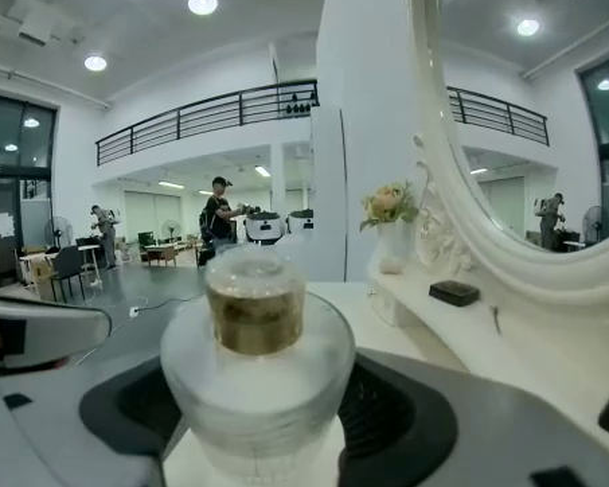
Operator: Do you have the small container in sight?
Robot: Yes.
